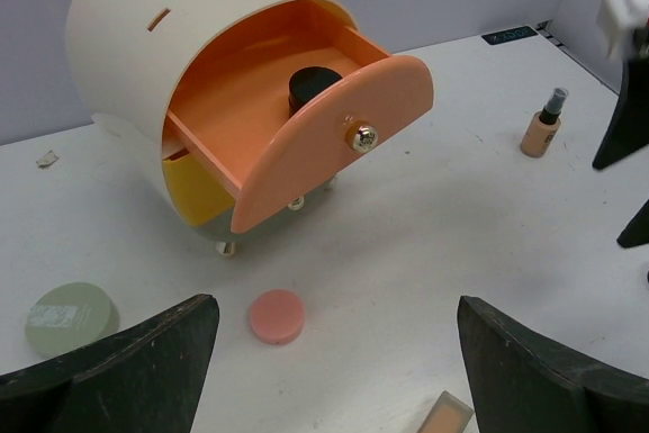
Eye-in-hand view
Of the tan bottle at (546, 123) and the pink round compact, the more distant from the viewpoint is the tan bottle.
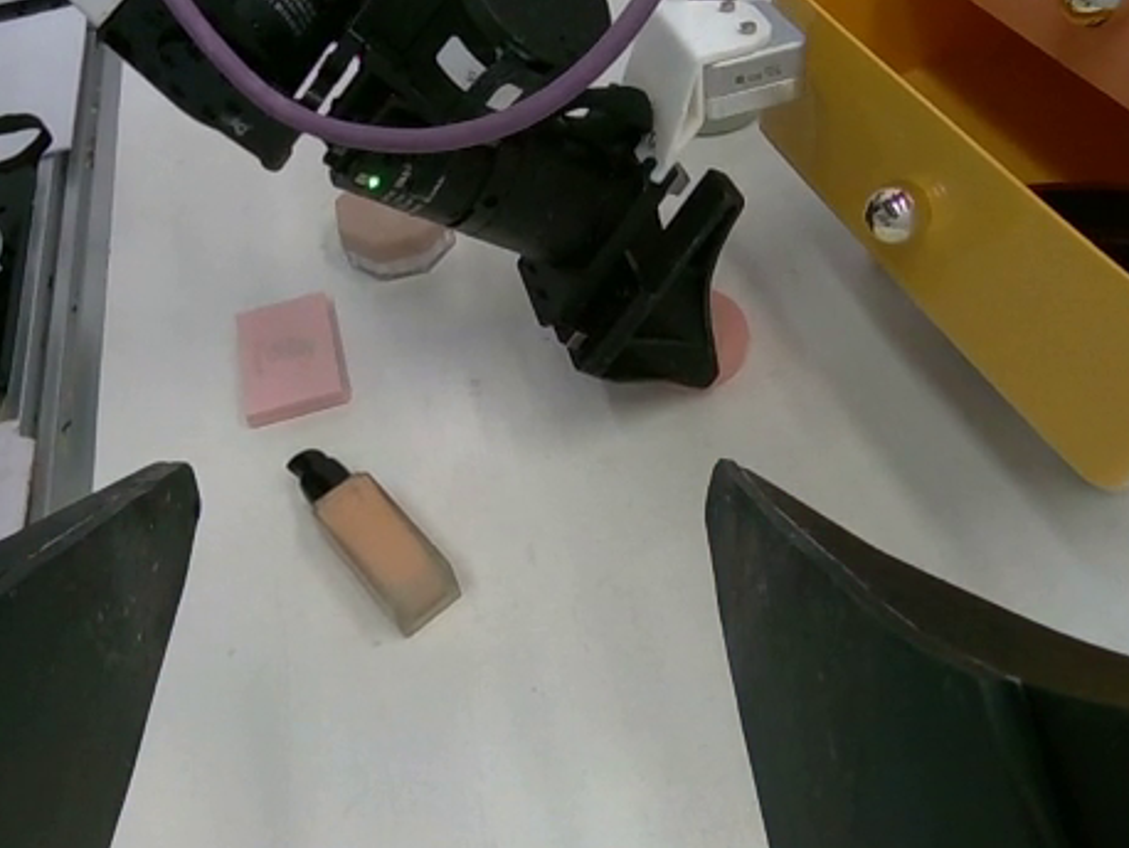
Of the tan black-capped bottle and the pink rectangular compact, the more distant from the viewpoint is the pink rectangular compact.
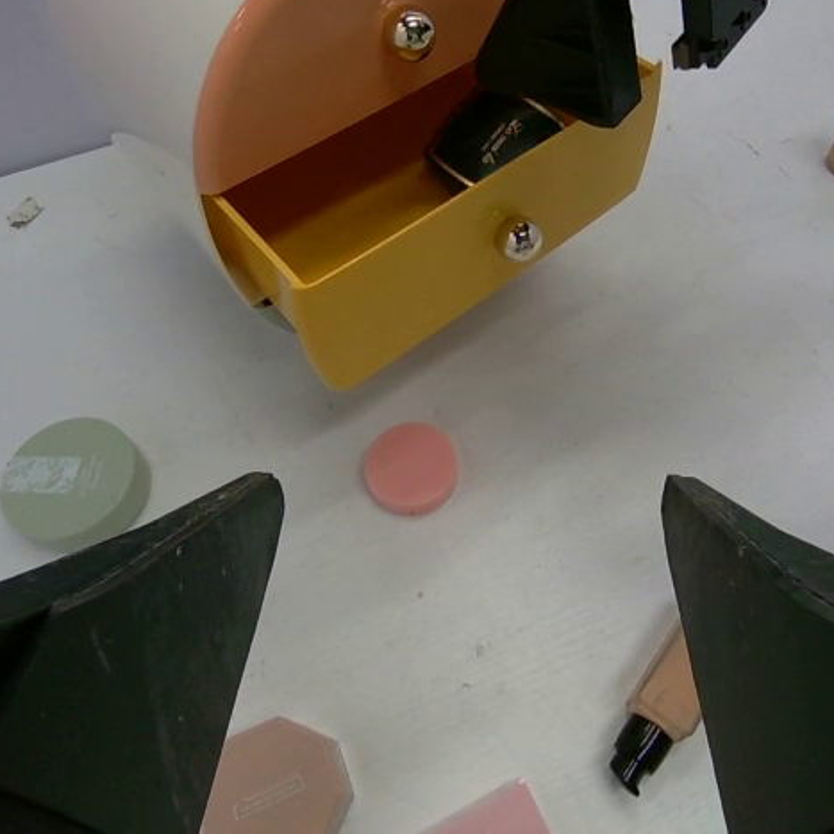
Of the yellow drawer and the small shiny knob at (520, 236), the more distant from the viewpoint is the yellow drawer.
